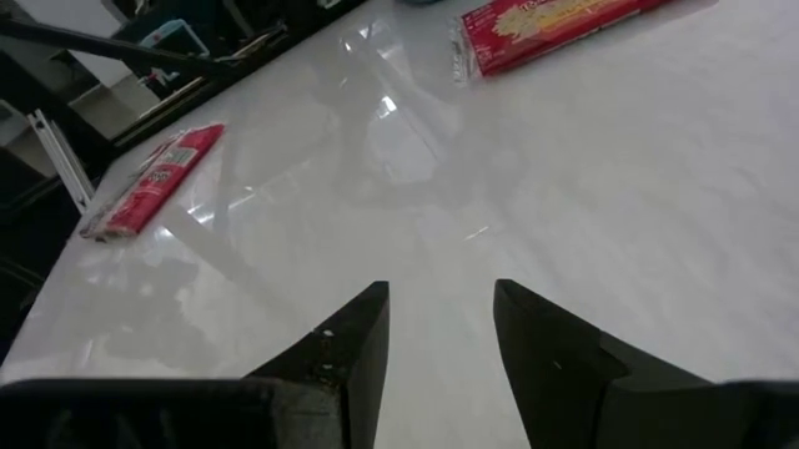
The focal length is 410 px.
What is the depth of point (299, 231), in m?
0.27
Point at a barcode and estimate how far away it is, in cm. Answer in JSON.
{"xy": [179, 156], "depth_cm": 43.6}
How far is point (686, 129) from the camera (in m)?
0.19
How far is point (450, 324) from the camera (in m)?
0.18
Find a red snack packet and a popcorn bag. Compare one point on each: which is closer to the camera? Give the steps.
Red snack packet: pixel (512, 30), depth ~ 29.9 cm
Popcorn bag: pixel (117, 222), depth ~ 38.2 cm
Compare the depths: 29.9 < 38.2
Closer: red snack packet
